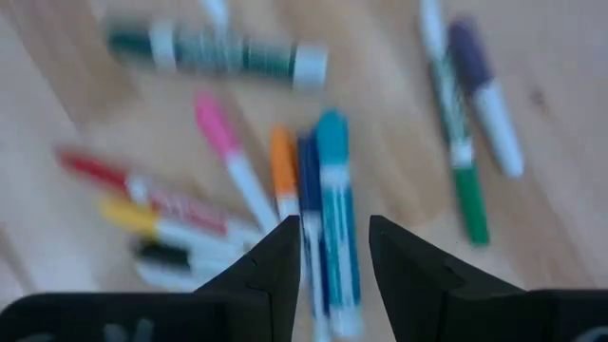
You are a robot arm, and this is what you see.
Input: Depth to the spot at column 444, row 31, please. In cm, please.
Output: 16.4
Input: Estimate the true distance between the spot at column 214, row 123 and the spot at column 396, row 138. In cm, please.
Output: 10.2
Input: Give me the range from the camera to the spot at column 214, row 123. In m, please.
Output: 0.170
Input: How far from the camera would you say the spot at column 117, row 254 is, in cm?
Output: 18.8
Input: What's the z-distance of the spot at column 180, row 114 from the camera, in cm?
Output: 17.9
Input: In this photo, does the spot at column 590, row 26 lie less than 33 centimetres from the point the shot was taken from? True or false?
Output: true
